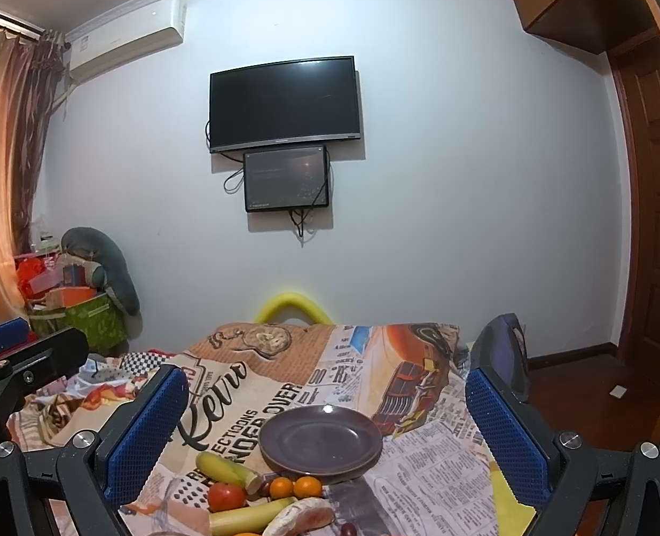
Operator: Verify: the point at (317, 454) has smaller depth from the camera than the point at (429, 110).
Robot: yep
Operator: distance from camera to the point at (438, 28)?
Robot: roughly 1.38 m
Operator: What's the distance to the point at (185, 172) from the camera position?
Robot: roughly 1.56 m
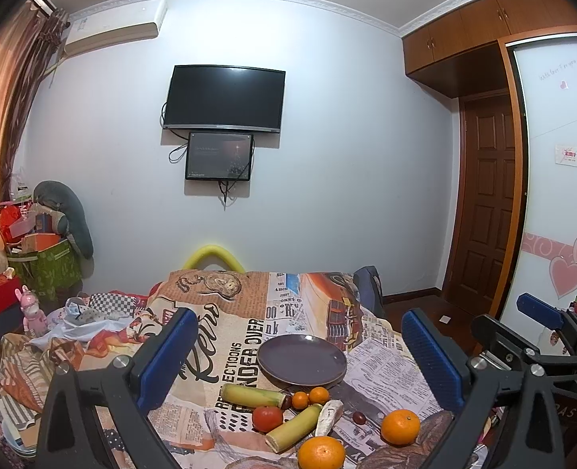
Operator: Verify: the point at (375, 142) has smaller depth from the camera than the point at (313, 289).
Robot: nope
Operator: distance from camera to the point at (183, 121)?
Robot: roughly 1.25 m
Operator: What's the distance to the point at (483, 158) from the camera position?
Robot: roughly 1.57 m
